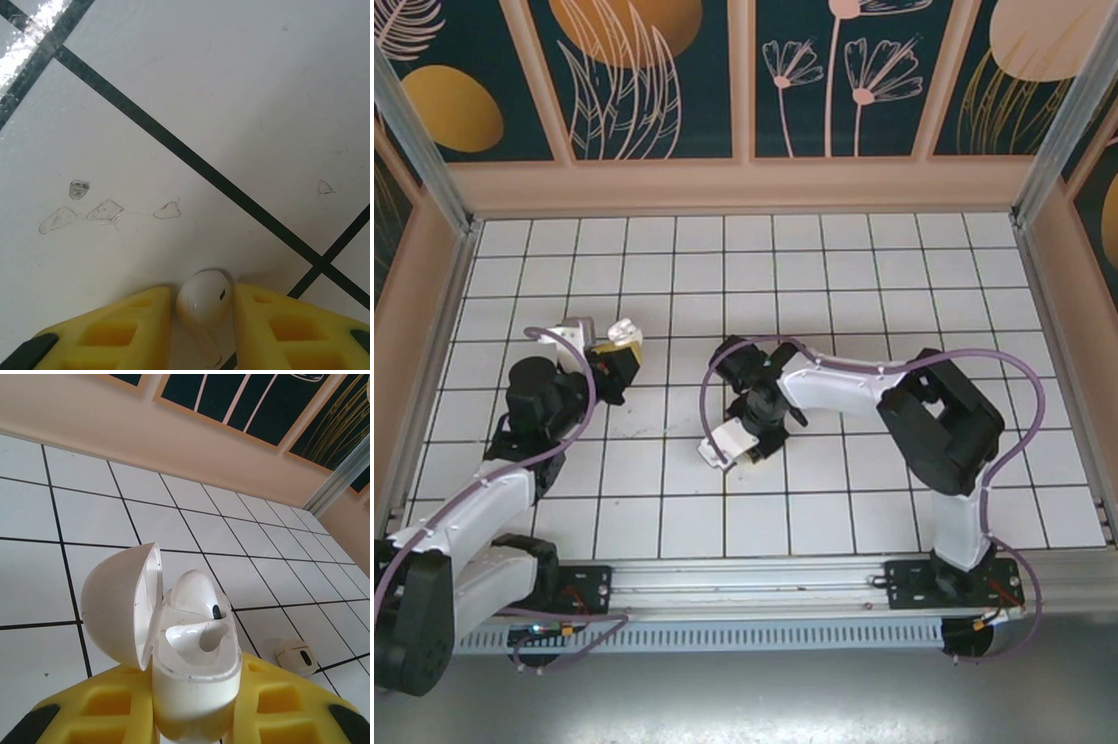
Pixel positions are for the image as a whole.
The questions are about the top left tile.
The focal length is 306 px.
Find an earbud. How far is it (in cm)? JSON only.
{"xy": [203, 297], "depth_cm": 8.4}
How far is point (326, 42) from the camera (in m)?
0.082
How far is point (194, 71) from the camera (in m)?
0.080
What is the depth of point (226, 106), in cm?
8.3
